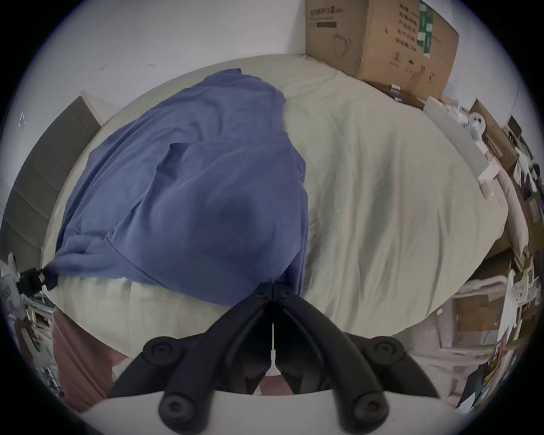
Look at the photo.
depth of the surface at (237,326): 6 cm.
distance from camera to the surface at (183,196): 15 cm.
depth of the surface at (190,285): 14 cm.
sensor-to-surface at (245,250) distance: 14 cm.
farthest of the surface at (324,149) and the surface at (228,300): The surface at (324,149).
